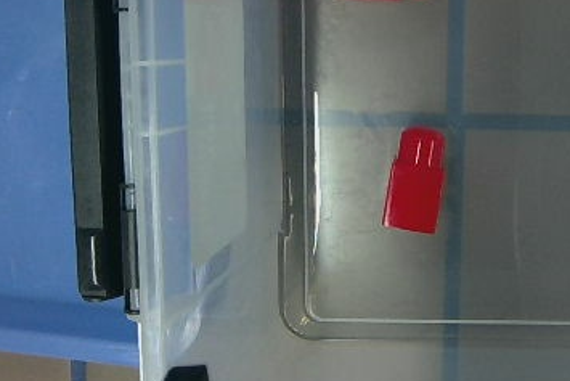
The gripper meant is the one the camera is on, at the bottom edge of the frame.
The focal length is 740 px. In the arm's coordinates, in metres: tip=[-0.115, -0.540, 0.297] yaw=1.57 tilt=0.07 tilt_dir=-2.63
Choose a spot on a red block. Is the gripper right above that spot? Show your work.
Red block: at (415, 180)
Going straight down, the gripper lands at: (417, 190)
Offset right in the image ≈ -0.001 m
Offset up in the image ≈ 0.006 m
Image right, in the arm's axes = (cos(yaw), sin(yaw)) = (cos(1.57), sin(1.57)) = (0.001, 1.000)
Image up, in the arm's axes = (-sin(yaw), cos(yaw)) = (-1.000, 0.001)
Move = offset right · image right + offset up · image up = -0.001 · (0.001, 1.000) + 0.006 · (-1.000, 0.001) = (-0.006, -0.001) m
Goal = tip + move = (-0.115, -0.540) + (-0.006, -0.001) = (-0.121, -0.541) m
Length of the move = √((-0.006)² + (-0.001)²) = 0.006 m
Lined up (within 0.02 m)? 0.006 < 0.02, so yes
